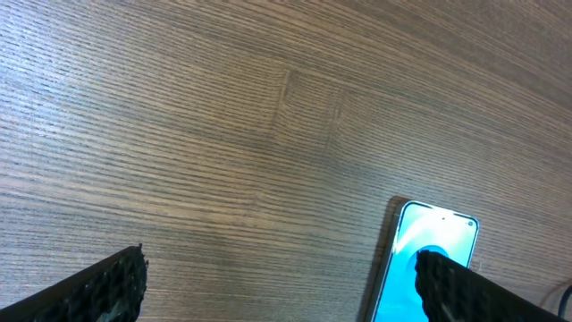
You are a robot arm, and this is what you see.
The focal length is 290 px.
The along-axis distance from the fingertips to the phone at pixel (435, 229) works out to 0.089m.
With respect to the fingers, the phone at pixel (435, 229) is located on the right.
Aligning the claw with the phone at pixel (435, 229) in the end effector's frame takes 0.104m right and 0.058m down.
